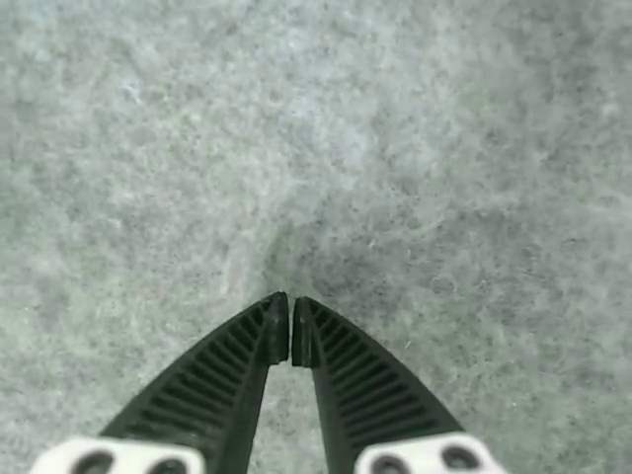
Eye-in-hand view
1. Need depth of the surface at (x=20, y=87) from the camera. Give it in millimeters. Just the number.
126
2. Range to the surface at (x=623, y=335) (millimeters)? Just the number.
136
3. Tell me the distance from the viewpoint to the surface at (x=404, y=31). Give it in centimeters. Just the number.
12.7
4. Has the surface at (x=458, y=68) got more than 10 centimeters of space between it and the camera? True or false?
true
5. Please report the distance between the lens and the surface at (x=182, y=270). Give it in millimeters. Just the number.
132
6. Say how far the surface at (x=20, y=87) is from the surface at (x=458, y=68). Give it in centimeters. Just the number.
12.4
